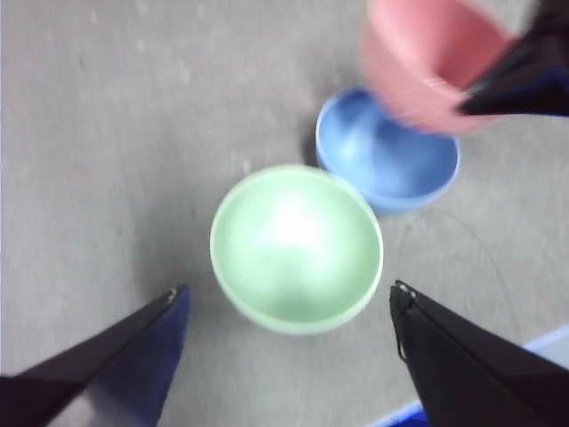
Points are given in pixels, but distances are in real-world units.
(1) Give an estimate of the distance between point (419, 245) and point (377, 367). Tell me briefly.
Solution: The straight-line distance between point (419, 245) and point (377, 367) is 14 centimetres.
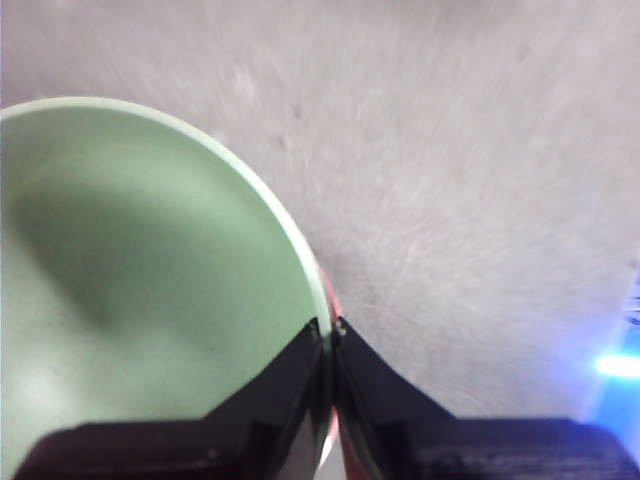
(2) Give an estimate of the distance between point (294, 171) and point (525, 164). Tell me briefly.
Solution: The straight-line distance between point (294, 171) and point (525, 164) is 16 centimetres.
